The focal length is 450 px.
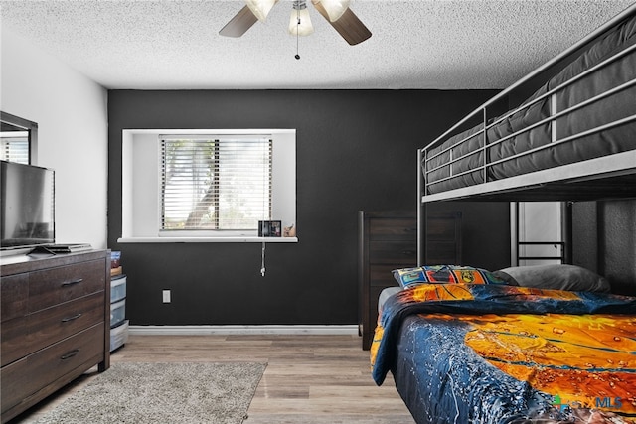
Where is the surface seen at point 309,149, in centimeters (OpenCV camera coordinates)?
(-8, -61, 440)

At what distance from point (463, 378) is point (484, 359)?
0.45ft

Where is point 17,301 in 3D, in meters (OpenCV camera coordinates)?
(-1.56, 0.46, 2.35)

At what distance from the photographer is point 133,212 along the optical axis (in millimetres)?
4598

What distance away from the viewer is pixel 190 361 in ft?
11.4

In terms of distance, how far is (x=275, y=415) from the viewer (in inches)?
99.3

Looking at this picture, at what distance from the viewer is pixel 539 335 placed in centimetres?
181

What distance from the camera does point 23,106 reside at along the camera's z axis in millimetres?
3100

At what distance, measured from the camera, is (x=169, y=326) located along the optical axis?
4.34m

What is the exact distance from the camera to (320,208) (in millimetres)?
4391

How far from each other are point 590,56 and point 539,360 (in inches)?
37.2

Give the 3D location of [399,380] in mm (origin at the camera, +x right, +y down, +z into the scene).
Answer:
(378, 779, 2092)

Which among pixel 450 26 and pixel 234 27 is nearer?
pixel 234 27

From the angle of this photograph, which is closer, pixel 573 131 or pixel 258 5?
pixel 573 131

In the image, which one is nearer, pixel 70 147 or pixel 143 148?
pixel 70 147

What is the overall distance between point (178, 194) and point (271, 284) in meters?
1.33

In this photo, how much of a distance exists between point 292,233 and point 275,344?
1.06 m

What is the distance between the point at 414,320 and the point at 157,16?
235cm

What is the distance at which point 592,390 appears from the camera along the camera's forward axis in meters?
1.19

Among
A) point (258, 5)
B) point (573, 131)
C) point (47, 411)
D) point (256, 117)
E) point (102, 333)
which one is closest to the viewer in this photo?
point (573, 131)

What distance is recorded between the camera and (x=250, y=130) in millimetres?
4426

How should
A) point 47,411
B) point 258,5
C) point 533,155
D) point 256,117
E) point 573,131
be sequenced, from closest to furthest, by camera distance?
point 573,131 < point 533,155 < point 258,5 < point 47,411 < point 256,117

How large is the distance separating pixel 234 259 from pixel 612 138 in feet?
11.9
